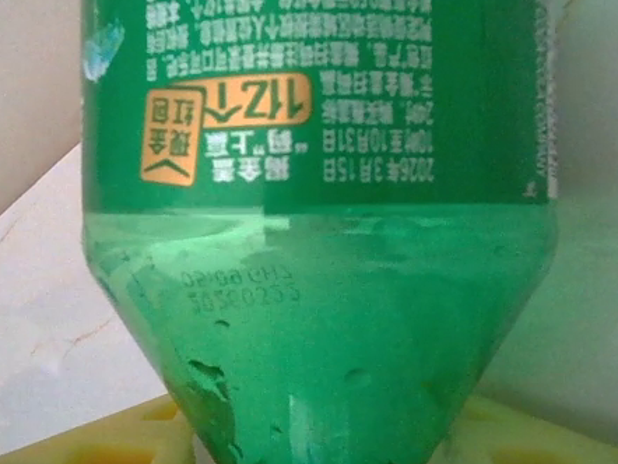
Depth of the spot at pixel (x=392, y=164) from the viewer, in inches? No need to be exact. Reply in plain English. Looking through the camera, the spot at pixel (x=392, y=164) is about 2 in away.
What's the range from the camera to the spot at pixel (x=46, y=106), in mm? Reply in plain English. The spot at pixel (x=46, y=106) sits 202 mm from the camera.
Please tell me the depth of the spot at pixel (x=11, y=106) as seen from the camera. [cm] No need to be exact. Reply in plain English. The range from the camera to the spot at pixel (x=11, y=106) is 20 cm.
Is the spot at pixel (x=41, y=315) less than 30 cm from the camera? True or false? True.
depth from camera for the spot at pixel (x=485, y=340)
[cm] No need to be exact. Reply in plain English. Looking through the camera, the spot at pixel (x=485, y=340) is about 7 cm away.
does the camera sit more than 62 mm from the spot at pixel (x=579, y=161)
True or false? True.
